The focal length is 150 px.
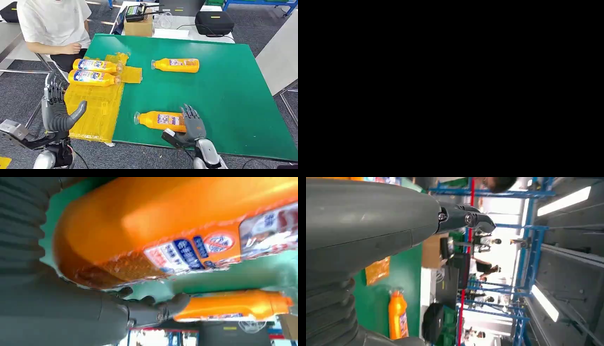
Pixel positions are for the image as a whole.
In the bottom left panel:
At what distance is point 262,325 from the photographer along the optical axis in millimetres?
754

